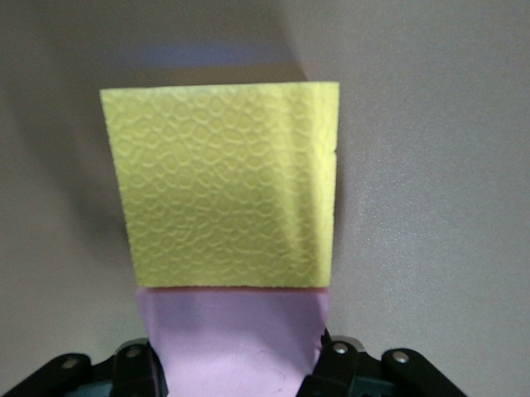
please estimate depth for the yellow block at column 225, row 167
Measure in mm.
The yellow block at column 225, row 167 sits about 87 millimeters away.
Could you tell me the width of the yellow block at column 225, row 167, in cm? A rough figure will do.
Something like 6 centimeters.
